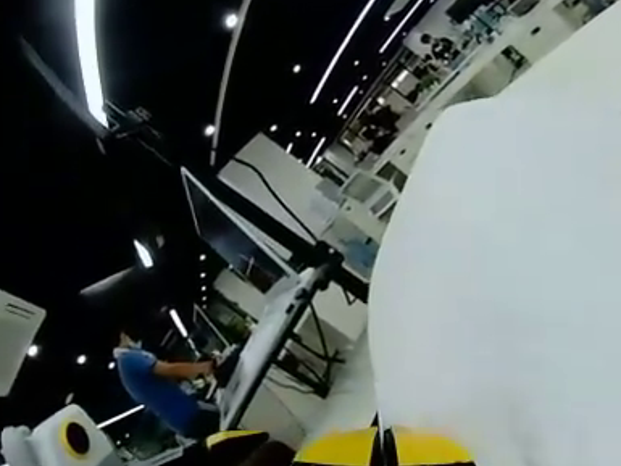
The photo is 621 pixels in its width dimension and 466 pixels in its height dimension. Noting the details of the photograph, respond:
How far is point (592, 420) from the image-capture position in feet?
0.333

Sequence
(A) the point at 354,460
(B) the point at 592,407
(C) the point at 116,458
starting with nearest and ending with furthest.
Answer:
(A) the point at 354,460, (B) the point at 592,407, (C) the point at 116,458

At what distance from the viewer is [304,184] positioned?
474.5 centimetres

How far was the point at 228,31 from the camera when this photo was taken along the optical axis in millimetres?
2756

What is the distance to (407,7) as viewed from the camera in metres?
5.098

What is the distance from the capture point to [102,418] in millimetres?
4430

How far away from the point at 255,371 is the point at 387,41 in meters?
6.179

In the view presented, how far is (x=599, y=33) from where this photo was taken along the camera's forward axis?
1.398 feet

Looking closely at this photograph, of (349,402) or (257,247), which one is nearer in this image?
(349,402)

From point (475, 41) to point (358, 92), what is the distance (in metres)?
2.170

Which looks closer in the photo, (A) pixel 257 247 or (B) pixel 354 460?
(B) pixel 354 460

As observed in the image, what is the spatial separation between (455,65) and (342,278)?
5.302m

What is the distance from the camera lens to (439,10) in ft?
15.530

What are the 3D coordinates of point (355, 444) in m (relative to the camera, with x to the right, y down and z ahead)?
(0.011, 0.063, 0.087)

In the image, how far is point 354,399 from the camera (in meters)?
0.391

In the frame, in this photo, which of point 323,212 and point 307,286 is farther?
point 323,212

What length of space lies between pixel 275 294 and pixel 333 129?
5314mm

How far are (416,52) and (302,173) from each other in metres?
2.999

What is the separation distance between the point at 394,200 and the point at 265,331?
282.7cm

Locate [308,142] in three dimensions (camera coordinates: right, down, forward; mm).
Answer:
(-64, -1523, 5636)

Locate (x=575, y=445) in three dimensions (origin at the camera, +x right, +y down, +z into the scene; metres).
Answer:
(0.121, 0.098, 0.100)

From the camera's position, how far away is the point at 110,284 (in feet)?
4.906

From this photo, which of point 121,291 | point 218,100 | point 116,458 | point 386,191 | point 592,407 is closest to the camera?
point 592,407
